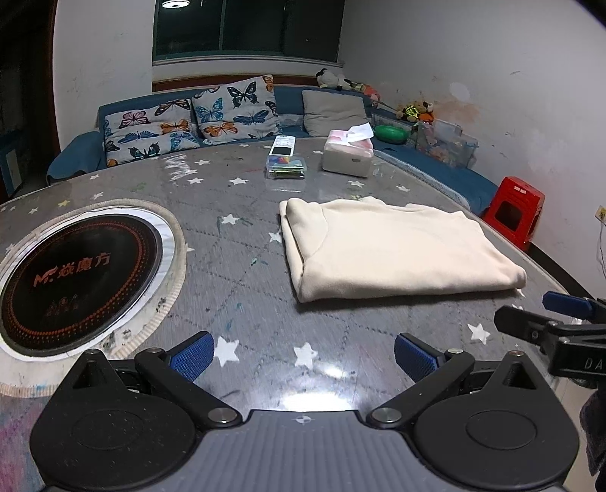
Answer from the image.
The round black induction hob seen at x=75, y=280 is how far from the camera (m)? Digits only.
0.228
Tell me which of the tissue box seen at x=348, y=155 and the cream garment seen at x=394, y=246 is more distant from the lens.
tissue box
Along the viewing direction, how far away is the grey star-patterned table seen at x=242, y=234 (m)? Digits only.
0.309
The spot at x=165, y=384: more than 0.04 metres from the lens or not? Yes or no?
yes
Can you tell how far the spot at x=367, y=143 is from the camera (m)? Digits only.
0.491
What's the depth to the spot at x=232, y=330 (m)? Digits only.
0.208
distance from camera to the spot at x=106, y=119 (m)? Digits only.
1.317
